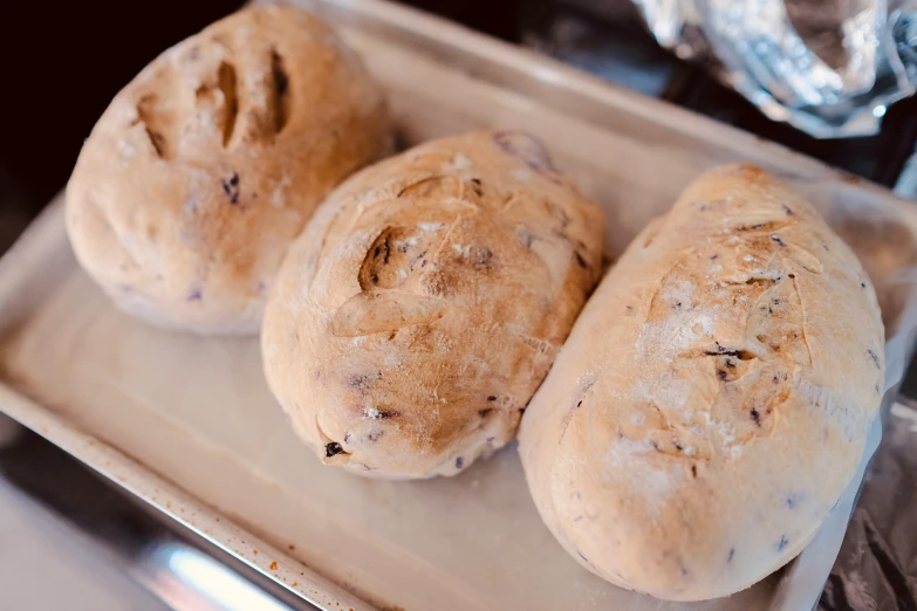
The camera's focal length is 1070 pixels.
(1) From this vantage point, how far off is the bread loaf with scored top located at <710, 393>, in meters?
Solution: 0.492 meters
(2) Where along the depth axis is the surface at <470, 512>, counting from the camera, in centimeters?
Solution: 61.0 centimeters
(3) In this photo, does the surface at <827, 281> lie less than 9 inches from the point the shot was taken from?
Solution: no
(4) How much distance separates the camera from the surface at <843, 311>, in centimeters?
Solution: 52.1 centimeters
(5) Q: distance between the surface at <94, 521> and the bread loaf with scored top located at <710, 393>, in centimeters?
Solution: 38.7 centimeters
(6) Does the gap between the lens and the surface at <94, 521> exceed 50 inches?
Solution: no
